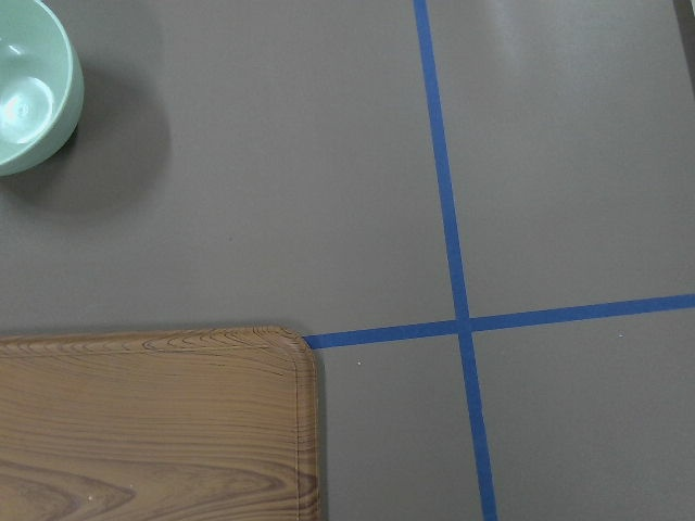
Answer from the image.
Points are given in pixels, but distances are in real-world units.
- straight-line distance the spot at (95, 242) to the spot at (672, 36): 48.1cm.
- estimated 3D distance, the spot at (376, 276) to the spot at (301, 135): 12.4cm.
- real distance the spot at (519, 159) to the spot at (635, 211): 9.6cm.
